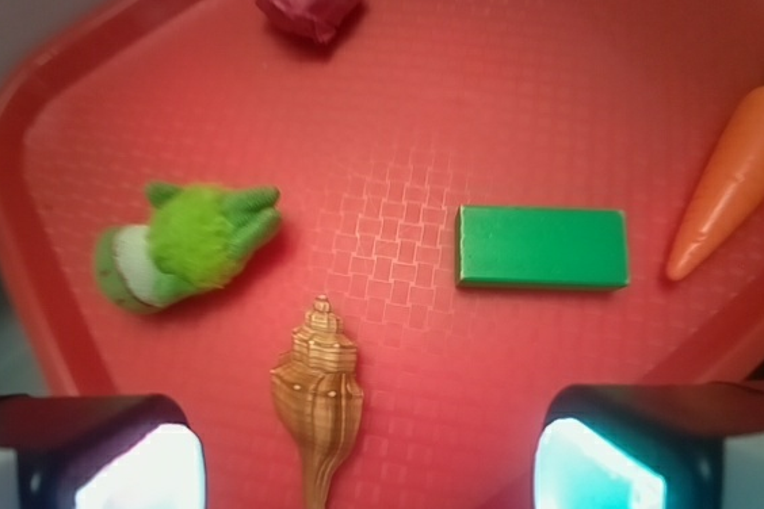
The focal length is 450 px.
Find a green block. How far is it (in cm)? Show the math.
Position in the image: (542, 248)
Endpoints: (455, 245), (627, 249)
Span in pixels = √((627 − 455)² + (249 − 245)²) = 172 px
Physical span ≈ 6.2 cm
Depth = focal length × physical span ÷ span in pixels = 450 × 6.2 ÷ 172 = 16.2 cm
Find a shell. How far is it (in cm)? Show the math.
Position in the image: (317, 413)
Endpoints: (284, 426), (361, 415)
Span in pixels = √((361 − 284)² + (426 − 415)²) = 78 px
Physical span ≈ 2.6 cm
Depth = focal length × physical span ÷ span in pixels = 450 × 2.6 ÷ 78 = 15.0 cm
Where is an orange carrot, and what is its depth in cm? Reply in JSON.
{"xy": [738, 178], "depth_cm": 15.7}
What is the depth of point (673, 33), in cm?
19.5
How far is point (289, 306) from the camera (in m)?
0.182
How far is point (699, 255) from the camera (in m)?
0.160
